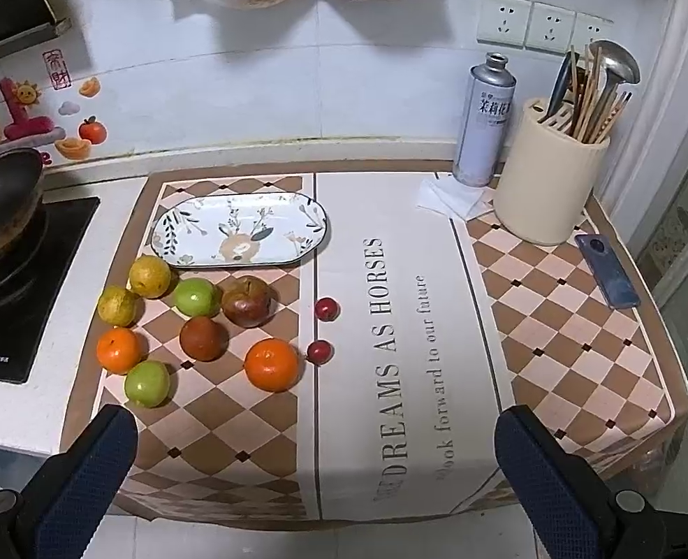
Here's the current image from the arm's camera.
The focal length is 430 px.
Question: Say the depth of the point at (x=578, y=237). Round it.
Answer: Estimated at 67 cm.

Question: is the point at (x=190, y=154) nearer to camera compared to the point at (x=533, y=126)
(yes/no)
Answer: No

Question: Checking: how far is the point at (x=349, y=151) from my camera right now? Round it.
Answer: 78 cm, roughly.

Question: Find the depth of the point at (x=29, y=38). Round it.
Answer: 44 cm.

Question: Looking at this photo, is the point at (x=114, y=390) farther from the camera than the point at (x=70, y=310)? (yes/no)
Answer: No

